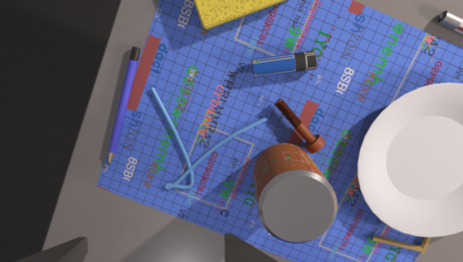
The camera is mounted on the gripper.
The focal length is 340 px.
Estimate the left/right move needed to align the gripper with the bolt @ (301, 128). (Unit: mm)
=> About 123 mm to the right, I think.
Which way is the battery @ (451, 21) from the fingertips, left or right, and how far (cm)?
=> Maybe 28.2 cm to the right.
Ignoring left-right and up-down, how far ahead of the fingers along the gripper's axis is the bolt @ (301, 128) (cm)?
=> 22.8 cm ahead.
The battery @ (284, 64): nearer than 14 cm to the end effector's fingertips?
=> nope
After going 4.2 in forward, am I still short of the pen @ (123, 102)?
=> yep
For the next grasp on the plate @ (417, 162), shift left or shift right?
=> Going by the photo, right.
